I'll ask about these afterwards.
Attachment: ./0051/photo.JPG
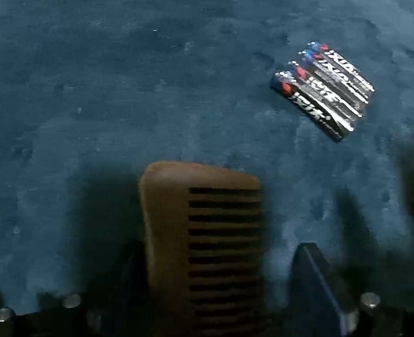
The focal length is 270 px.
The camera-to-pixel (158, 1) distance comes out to 12.6 centimetres.
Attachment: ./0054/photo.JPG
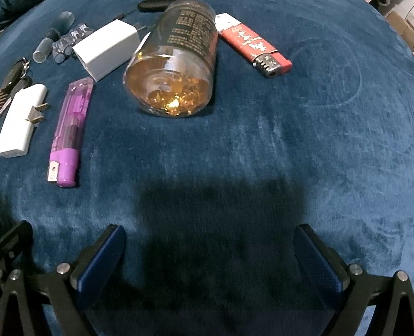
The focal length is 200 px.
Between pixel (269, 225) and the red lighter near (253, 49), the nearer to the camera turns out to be pixel (269, 225).
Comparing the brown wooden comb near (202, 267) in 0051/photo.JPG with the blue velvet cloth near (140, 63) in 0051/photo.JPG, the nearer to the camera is the brown wooden comb.
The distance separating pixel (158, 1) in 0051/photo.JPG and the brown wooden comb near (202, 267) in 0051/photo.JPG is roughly 13.5 centimetres.
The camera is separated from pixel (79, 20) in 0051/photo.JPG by 11.8 centimetres.
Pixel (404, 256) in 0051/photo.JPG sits 10.1 centimetres from the camera.
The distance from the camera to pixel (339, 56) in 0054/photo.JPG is 15.0 centimetres.
